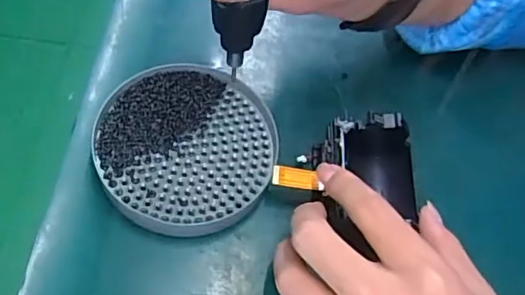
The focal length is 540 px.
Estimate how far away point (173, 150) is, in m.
0.336
